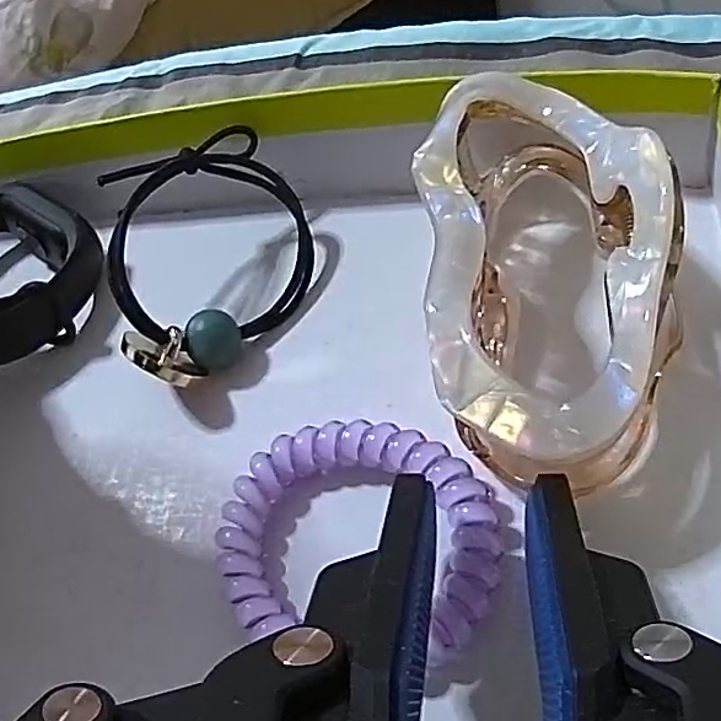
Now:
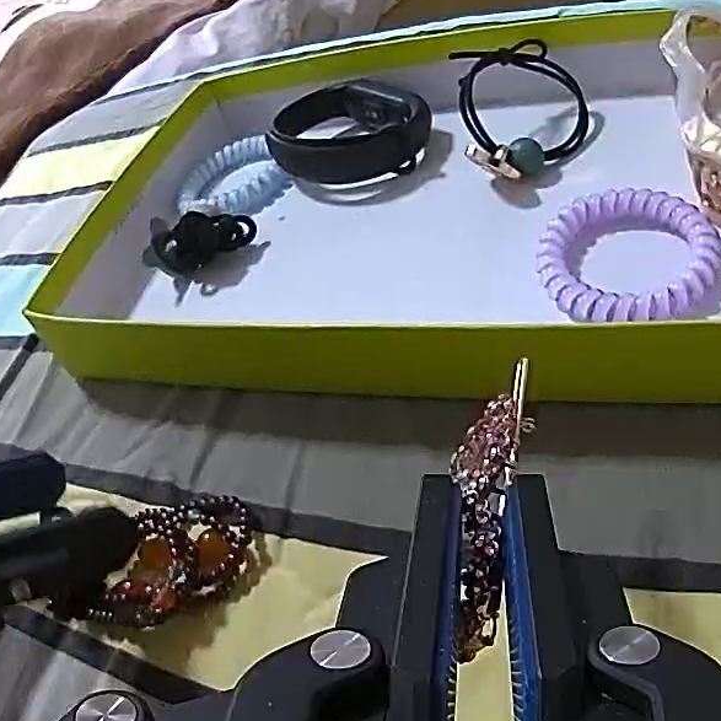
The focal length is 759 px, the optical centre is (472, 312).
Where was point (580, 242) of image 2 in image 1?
[284, 514]
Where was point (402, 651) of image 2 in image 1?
on the gripper
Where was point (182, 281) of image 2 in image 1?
out of view
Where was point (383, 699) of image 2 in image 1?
on the gripper
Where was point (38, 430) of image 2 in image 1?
out of view
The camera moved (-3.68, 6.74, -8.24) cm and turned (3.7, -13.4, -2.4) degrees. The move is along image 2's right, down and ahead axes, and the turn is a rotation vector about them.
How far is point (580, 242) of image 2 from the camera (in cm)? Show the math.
Same point in image 1: (284, 514)
Lens distortion: too large to triangulate
Depth by eye ≈ 22.3 cm
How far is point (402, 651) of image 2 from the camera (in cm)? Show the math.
Same point in image 1: it moves with the camera, so can't triangulate
Depth by eye ≈ 7.5 cm
